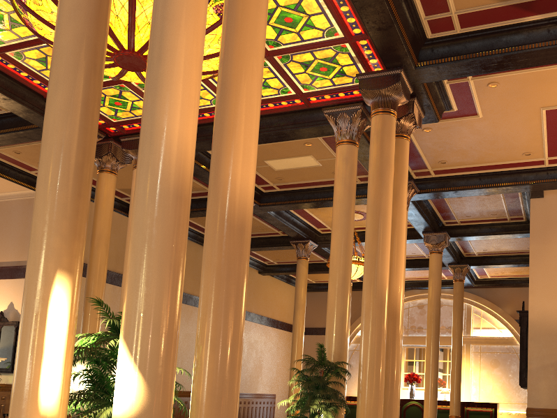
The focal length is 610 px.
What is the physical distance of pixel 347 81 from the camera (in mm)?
9704

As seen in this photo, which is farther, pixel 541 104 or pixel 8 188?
pixel 8 188

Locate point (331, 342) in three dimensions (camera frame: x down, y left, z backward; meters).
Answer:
(1.98, -0.82, -8.89)

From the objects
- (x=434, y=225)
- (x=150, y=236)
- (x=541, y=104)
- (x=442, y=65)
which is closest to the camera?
(x=150, y=236)

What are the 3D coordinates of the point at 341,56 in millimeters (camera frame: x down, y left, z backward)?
(-2125, -878, -9065)

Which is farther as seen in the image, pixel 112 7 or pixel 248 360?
pixel 248 360

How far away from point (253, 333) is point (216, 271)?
18.7 m

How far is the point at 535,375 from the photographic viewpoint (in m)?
12.1

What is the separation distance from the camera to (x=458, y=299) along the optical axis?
19.5 metres

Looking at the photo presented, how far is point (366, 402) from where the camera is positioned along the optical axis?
756cm

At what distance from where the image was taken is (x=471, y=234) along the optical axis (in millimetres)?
16455

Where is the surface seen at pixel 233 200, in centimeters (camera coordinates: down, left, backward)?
(-5, 33, -459)

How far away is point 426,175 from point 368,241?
5.47 meters

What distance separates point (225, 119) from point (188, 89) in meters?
0.75

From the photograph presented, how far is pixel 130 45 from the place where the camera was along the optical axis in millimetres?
8120

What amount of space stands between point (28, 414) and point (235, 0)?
11.1 ft

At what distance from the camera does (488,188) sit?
42.1 ft

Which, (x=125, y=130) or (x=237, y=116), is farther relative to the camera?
(x=125, y=130)

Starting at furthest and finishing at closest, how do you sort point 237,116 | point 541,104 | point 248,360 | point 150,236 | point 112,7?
point 248,360 > point 541,104 > point 112,7 > point 237,116 > point 150,236

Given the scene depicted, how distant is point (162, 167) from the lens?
3867 mm

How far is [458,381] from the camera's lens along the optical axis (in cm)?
1871

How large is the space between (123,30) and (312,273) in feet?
51.4

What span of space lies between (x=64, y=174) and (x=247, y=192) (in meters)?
1.26
